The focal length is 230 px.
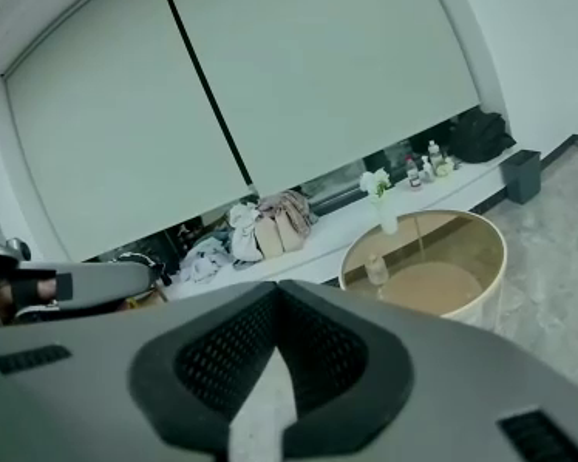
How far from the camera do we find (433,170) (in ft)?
4.401

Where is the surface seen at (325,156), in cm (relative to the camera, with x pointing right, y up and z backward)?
(22.7, 44.5, -136.5)

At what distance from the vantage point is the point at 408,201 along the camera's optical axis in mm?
1311

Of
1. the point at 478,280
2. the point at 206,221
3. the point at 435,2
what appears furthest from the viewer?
the point at 206,221

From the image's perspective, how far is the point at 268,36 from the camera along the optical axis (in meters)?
1.043

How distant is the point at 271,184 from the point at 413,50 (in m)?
1.280

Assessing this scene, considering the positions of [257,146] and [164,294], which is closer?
[257,146]

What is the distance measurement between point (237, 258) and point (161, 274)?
2.083 ft

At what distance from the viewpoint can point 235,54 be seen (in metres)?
1.082

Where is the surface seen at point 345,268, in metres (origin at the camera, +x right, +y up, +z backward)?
(0.232, -0.158, -0.985)

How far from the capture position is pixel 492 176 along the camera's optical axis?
4.225 feet

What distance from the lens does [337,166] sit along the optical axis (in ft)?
4.577

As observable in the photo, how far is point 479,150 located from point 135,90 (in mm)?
2231

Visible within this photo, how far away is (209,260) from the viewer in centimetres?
152.1

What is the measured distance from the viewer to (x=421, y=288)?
1003 mm

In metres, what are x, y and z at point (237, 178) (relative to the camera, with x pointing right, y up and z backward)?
(-0.320, 0.316, -1.388)

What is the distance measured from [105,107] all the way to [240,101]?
0.956 meters

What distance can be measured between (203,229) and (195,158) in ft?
3.136

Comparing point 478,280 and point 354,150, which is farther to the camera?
point 354,150

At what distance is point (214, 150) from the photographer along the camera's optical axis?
4.301 feet

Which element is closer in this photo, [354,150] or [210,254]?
[354,150]

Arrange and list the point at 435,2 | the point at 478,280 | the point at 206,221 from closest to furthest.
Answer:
1. the point at 478,280
2. the point at 435,2
3. the point at 206,221

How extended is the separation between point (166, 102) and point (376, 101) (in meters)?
1.319
